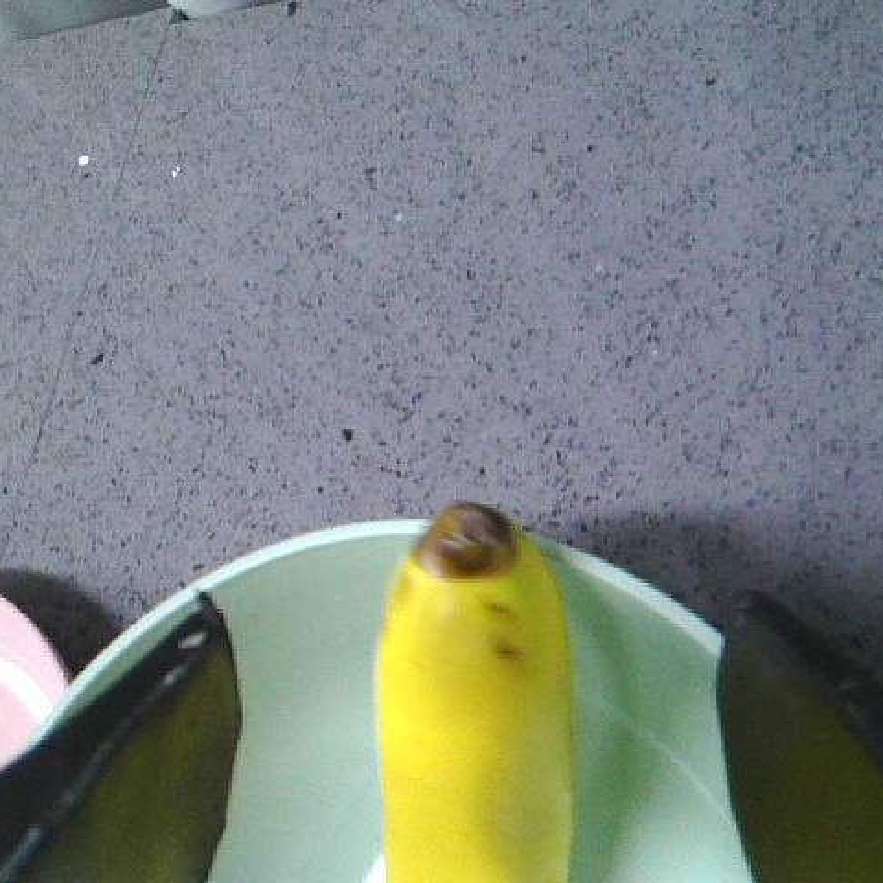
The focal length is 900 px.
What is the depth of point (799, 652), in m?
0.098
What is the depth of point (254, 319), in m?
0.363
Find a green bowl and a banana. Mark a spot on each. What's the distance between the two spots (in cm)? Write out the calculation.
Green bowl: at (298, 602), depth ≈ 21.2 cm
Banana: at (475, 652), depth ≈ 16.4 cm
Offset in the image plane ≈ 4.1 cm
Depth offset = 21.2 - 16.4 = 4.8 cm
Distance = √(offset in the image plane² + depth offset²) = √(4.1² + 4.8²) = 6.3 cm
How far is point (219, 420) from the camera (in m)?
0.346
